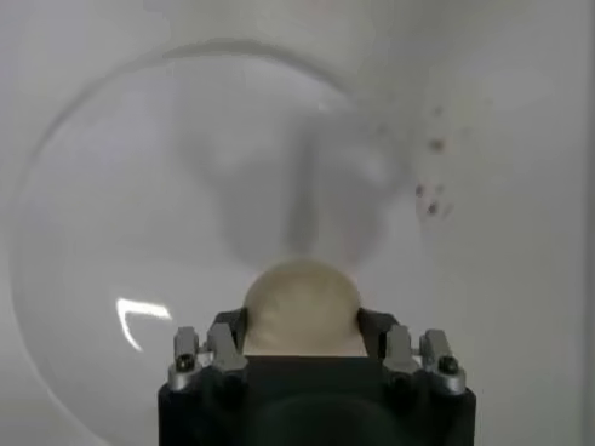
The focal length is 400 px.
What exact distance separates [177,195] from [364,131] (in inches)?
6.38

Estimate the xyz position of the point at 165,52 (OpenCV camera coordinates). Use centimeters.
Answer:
(-10.7, -13.7, 31.6)

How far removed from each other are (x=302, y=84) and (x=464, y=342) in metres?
0.264

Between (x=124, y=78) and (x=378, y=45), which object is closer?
(x=124, y=78)

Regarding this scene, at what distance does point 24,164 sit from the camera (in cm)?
30.2

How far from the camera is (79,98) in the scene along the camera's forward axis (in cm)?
30.7

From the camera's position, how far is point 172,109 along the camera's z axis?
306mm

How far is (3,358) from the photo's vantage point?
301mm

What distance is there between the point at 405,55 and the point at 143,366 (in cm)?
34.1

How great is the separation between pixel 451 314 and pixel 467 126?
0.167 metres

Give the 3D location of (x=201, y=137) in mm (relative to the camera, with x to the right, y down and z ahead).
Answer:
(-77, -68, 315)

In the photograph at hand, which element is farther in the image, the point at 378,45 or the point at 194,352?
the point at 378,45

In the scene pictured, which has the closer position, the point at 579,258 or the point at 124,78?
the point at 124,78

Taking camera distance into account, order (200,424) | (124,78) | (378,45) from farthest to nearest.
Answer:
(378,45) > (124,78) > (200,424)

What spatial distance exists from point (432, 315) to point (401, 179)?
4.82 inches

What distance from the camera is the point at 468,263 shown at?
35.8 cm

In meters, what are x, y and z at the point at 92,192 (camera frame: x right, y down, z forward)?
(-0.161, -0.024, 0.304)

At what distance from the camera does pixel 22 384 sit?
0.303 metres

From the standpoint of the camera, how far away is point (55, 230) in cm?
30.0

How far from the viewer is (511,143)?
361mm

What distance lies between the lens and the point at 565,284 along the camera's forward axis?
1.218ft

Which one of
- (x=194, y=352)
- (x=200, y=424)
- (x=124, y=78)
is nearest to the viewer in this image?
(x=200, y=424)

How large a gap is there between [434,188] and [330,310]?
18.3cm
